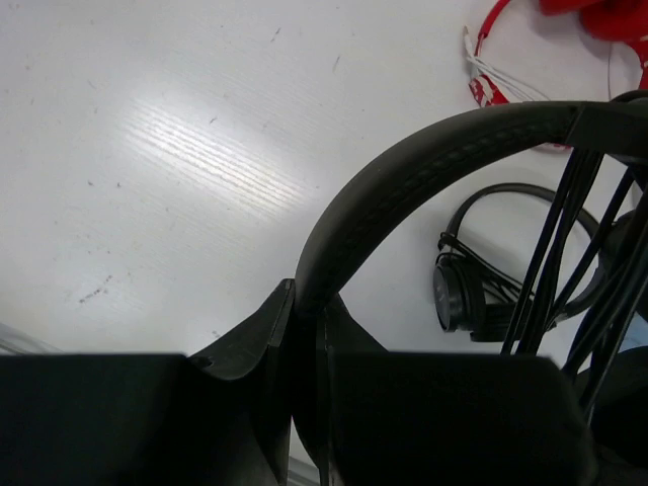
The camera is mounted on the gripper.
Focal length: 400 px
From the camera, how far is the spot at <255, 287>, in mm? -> 400
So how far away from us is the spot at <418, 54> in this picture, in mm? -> 396
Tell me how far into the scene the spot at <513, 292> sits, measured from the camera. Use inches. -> 14.5
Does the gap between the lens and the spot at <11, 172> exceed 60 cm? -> No
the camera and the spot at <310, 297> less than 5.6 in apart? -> Yes
